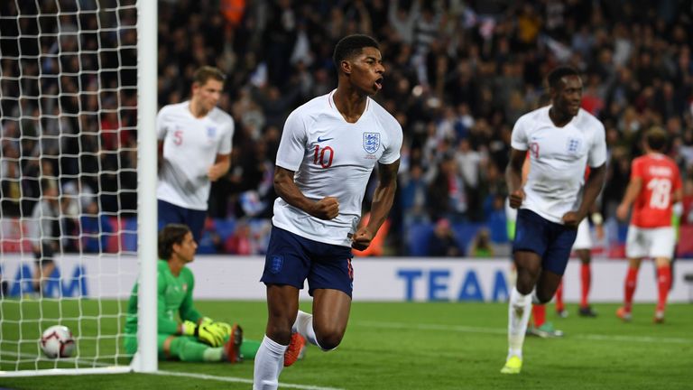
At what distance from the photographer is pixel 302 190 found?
13.0 meters

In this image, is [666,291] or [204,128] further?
[666,291]

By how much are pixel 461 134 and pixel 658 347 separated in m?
21.6

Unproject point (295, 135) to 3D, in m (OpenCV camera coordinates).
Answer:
(-0.29, -0.33, 12.61)

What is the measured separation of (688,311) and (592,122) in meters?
15.8

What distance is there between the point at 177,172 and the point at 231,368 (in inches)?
135

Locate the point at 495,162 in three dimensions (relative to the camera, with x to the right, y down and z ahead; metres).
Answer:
(2.77, -0.61, 41.75)

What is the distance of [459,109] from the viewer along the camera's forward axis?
45.1m

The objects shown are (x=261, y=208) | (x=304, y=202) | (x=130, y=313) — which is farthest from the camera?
(x=261, y=208)

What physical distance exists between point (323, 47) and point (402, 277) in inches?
355

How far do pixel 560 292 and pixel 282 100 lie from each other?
13611 millimetres

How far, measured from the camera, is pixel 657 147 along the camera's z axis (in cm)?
2908

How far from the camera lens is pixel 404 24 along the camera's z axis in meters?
49.0

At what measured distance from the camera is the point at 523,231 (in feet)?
60.1

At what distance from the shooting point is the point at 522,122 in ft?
60.6

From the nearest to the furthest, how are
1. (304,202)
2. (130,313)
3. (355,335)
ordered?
(304,202) < (130,313) < (355,335)

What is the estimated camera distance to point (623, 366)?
751 inches

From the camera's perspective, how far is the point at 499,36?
49.4 metres

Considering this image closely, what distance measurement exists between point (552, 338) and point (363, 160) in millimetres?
11858

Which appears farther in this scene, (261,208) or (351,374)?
(261,208)

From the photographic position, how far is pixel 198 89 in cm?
2120

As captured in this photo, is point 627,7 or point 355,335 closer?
point 355,335

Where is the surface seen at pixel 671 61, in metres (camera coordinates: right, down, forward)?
(7.13, -2.92, 49.37)
